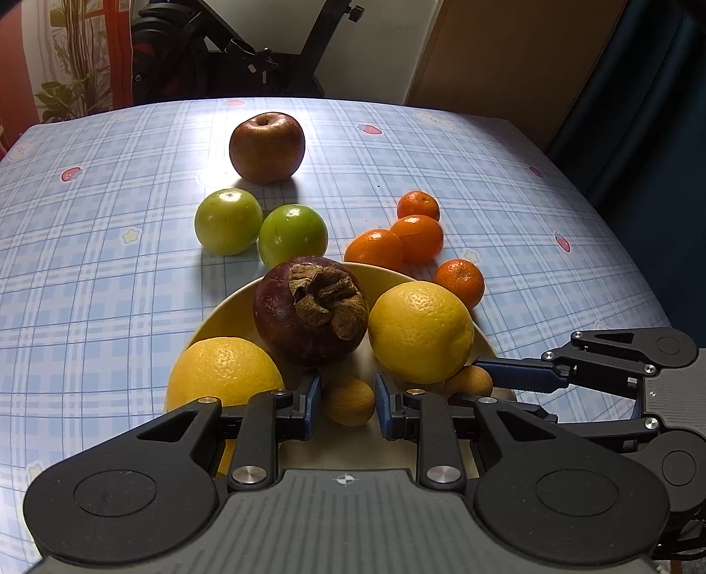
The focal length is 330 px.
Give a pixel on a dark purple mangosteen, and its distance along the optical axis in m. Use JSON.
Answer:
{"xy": [308, 313], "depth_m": 0.148}

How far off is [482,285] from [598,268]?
0.248 m

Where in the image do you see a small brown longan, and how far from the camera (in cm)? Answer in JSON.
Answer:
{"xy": [348, 407], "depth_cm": 14.3}

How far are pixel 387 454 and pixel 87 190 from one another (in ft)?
1.103

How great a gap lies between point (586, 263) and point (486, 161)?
188mm

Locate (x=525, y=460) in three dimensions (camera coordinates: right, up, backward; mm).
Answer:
(38, -35, -57)

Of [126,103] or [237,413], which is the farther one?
[126,103]

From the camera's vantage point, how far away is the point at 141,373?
16.6 centimetres

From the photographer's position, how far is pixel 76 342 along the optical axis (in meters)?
0.161

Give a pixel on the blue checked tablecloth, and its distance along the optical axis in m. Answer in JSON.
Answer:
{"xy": [110, 287], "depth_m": 0.188}

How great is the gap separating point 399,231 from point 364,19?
1.120 m

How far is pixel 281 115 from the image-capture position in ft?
0.788

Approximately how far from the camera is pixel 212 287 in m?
0.208

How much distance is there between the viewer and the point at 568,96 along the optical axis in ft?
1.491

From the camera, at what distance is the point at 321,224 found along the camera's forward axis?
0.206 metres

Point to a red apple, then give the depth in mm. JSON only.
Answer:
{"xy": [267, 147], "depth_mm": 230}

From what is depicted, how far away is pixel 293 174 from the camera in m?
0.267

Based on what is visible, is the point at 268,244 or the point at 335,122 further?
the point at 335,122

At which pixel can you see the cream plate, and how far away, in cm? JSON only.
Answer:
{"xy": [230, 309], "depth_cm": 17.4}

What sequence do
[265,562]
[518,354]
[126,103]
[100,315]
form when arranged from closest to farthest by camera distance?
[265,562]
[100,315]
[518,354]
[126,103]

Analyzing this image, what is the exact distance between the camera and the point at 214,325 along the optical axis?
6.58 inches

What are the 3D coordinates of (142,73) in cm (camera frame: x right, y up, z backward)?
(-70.1, 76.5, -76.0)
